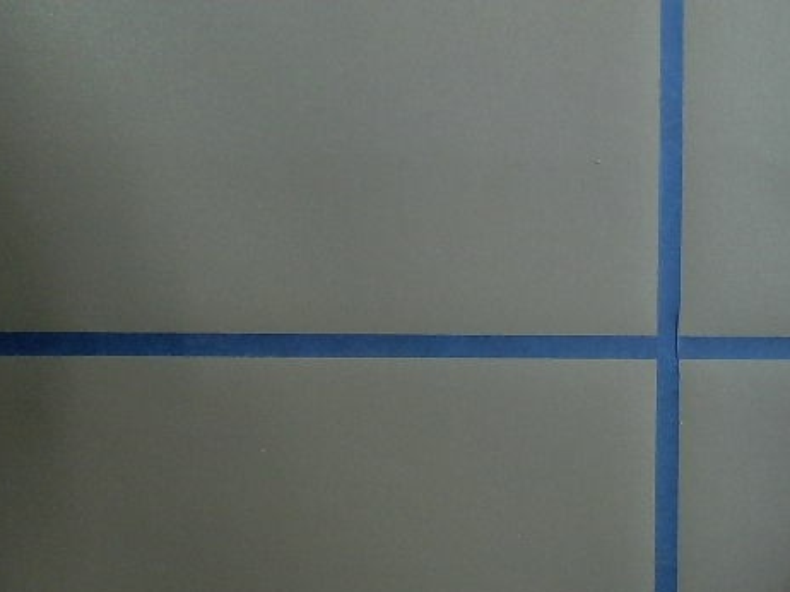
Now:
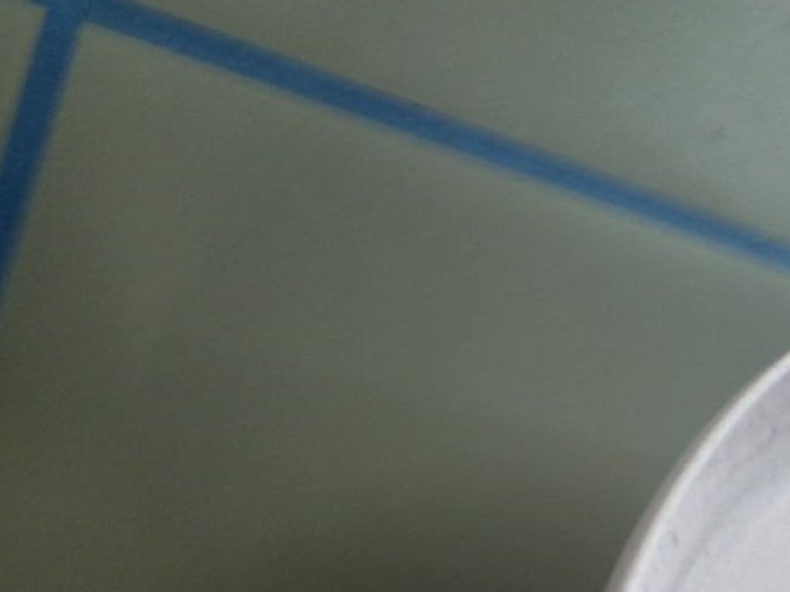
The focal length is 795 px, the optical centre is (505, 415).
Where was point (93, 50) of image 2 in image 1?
[674, 382]
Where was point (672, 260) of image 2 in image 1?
out of view
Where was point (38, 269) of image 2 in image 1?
[674, 525]
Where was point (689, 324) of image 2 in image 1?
out of view
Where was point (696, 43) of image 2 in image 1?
out of view
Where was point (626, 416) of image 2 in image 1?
out of view
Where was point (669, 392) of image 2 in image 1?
out of view
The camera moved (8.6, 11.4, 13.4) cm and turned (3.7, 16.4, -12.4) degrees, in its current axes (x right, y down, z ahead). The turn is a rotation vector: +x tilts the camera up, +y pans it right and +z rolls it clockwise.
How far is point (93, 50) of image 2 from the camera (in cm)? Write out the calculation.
Match in image 1: (674, 382)
Lens distortion: small
With the camera's turn undone = (674, 382) rotated by (-3.7, -16.4, 12.4) degrees = (443, 445)
Parallax in y = 445 - 50 = 395 px
Pixels from centre = 445 - 415 = 30 px
Depth = (focal length * move down - pixels from centre * move ahead) / parallax = (795 * 11.4 - 30 * 13.4) / 395 = (9063 - 402) / 395 = 8661 / 395 = 21.9 cm
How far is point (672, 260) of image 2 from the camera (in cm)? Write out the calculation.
Match in image 1: out of view, so can't triangulate
Estimated depth ~ 27.3 cm
